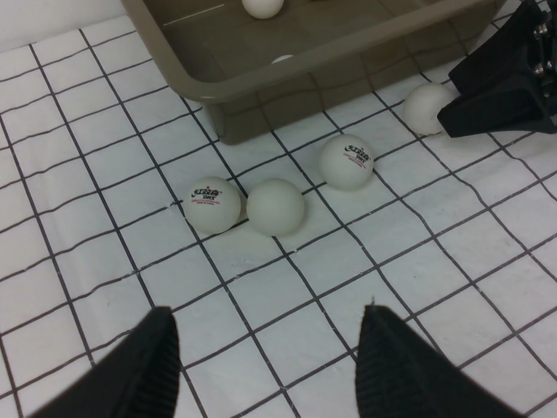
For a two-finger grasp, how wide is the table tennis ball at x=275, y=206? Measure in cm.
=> 3.9 cm.
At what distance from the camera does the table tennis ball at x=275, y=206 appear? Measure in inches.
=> 13.9 in.
